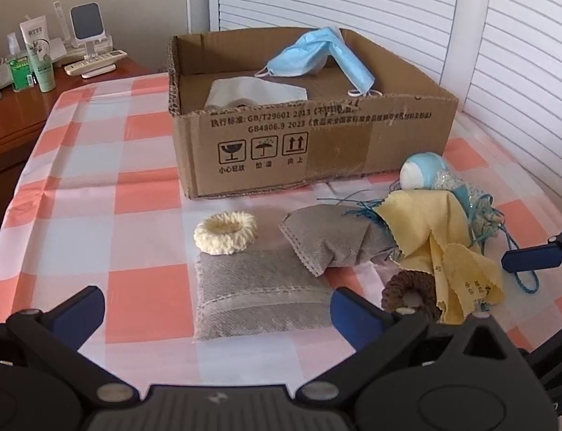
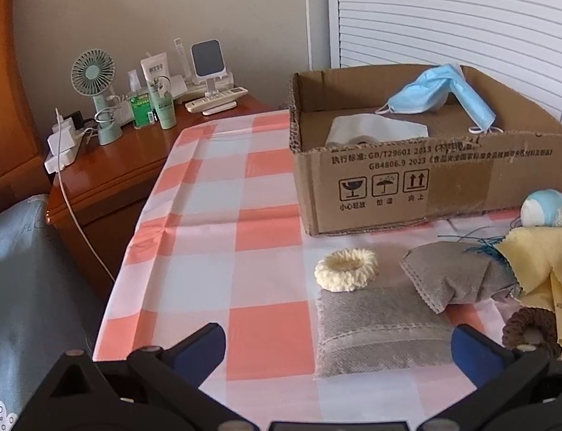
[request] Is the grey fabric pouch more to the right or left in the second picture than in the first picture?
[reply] Right.
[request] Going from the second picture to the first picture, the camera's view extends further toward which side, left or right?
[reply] Right.
